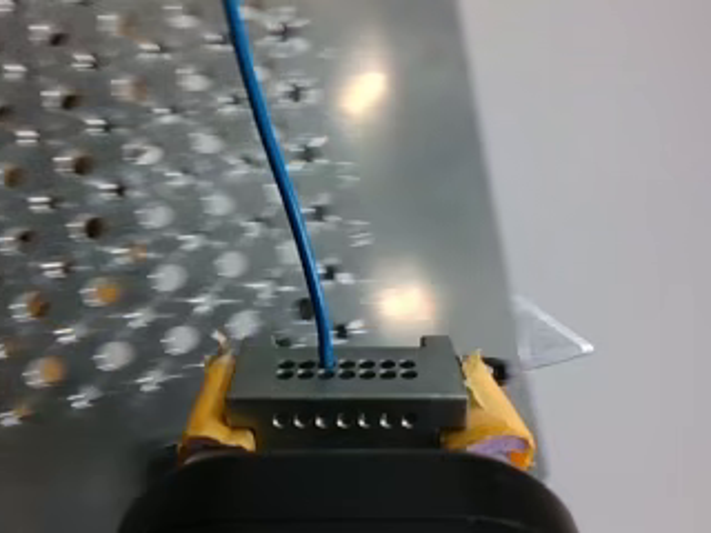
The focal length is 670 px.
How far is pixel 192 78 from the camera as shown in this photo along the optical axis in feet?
0.696

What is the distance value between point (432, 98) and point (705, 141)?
12.1 cm

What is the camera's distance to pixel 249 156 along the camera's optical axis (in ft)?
0.704

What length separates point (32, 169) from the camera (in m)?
0.200

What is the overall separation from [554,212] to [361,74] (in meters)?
0.091

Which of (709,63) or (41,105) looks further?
(709,63)

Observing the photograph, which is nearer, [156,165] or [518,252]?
[156,165]

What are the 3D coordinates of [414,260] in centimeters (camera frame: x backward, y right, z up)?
(-22.5, 2.0, 0.2)

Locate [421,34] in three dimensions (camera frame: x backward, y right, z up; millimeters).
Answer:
(-230, 22, 79)

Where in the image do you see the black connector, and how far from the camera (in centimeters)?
(345, 389), 11.2 centimeters

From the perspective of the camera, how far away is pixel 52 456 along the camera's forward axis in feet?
0.643

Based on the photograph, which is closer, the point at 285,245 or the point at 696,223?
the point at 285,245

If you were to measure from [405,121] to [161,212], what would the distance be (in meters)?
0.086

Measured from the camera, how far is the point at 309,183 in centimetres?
21.9

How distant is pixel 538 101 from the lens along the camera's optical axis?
25.6cm

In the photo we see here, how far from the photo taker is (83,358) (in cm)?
20.0

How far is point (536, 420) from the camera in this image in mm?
232

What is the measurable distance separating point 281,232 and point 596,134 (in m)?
0.131
